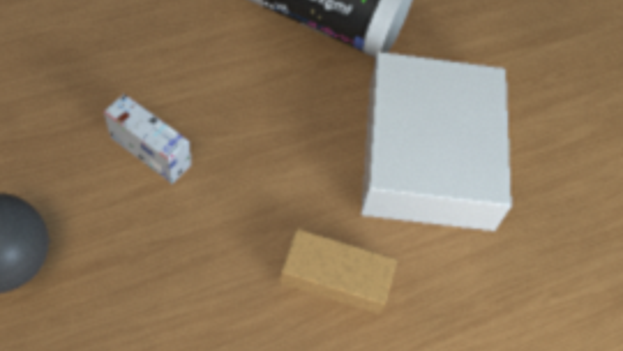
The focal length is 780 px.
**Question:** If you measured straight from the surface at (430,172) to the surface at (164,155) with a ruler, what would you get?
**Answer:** About 191 millimetres

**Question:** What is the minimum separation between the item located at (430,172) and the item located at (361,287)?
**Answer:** About 36 millimetres

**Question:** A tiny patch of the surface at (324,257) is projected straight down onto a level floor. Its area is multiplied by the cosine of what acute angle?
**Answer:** About 0°

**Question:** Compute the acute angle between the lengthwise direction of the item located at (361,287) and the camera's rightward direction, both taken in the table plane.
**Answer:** About 17°

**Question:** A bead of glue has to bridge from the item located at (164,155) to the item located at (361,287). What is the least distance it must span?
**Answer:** About 100 millimetres

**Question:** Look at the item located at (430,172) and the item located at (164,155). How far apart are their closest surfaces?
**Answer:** About 133 millimetres

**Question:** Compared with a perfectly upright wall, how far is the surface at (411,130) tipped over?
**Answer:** About 90°

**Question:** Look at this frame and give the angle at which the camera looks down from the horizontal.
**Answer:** About 60°

